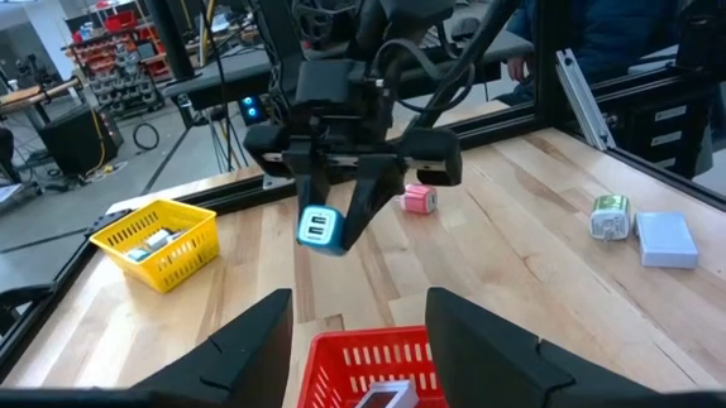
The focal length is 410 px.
the block_width: 34 millimetres
depth at the block: 314 millimetres
